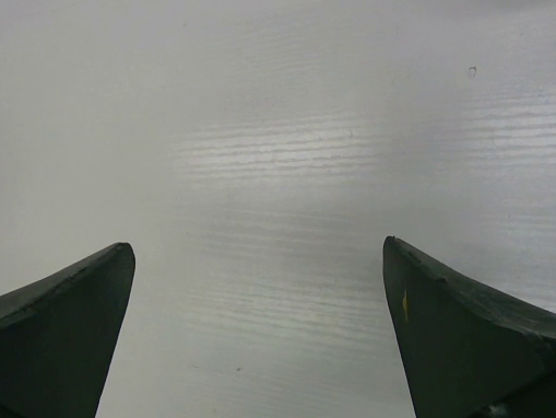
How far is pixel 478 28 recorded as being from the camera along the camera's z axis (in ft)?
0.658

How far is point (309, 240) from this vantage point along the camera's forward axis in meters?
0.235

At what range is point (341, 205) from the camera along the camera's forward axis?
228mm

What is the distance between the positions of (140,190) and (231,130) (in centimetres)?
7.4

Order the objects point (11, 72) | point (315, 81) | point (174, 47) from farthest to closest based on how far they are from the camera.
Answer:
point (11, 72)
point (174, 47)
point (315, 81)

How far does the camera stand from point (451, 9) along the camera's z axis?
205mm

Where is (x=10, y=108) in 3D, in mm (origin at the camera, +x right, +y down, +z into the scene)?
(-203, -76, 320)

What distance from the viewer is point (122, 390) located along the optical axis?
0.940 feet

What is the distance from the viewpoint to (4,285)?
0.327m

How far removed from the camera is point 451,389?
0.315 ft

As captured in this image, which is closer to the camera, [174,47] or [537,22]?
[537,22]

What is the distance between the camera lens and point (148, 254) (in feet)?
0.903

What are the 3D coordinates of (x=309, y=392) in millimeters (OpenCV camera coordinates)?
(17, 100, 238)

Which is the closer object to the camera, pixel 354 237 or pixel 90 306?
pixel 90 306

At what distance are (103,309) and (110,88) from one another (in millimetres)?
204

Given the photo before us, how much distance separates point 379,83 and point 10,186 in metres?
0.279

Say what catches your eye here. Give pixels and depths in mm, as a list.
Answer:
- worktop (281, 149): 239 mm

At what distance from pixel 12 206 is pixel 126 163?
11.4 centimetres
